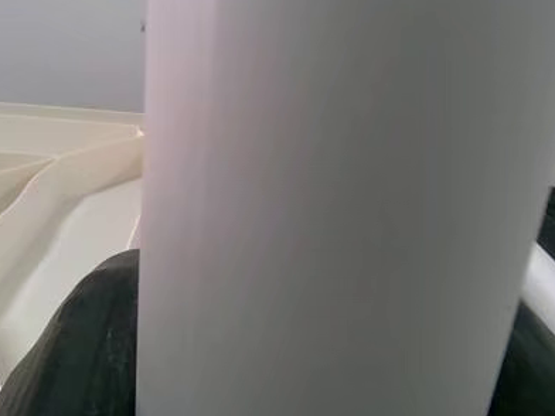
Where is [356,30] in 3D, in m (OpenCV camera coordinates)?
(0.007, -0.016, 0.051)

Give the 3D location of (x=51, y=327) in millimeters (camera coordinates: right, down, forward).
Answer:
(-25, 13, 62)

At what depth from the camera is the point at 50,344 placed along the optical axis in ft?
0.196

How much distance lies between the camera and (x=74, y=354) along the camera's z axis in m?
0.058

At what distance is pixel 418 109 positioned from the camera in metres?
0.053

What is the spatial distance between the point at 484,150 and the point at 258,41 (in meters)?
0.024

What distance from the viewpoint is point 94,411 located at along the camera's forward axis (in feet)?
0.176

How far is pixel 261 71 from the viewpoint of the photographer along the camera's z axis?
0.053 m

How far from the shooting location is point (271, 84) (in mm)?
53

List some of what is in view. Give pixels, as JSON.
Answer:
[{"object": "leg", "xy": [363, 157]}]

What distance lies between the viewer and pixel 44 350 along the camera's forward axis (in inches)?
2.34

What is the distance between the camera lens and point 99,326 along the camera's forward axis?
0.203 feet
